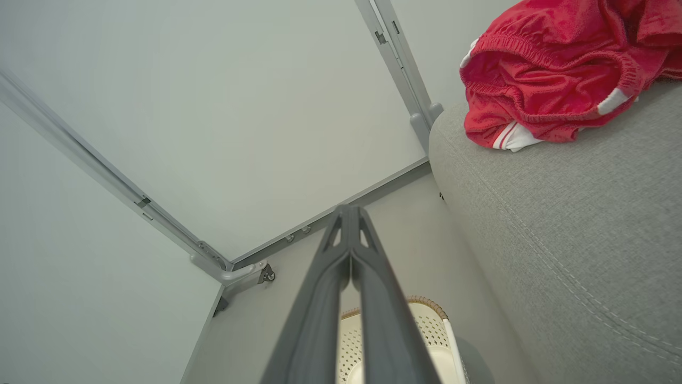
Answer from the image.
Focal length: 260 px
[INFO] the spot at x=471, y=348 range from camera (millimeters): 485
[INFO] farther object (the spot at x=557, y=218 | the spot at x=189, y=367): spot at x=189, y=367
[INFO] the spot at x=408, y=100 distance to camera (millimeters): 820
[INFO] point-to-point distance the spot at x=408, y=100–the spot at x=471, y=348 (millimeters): 677
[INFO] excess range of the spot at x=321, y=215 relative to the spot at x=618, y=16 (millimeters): 821
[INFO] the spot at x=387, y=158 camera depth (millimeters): 920
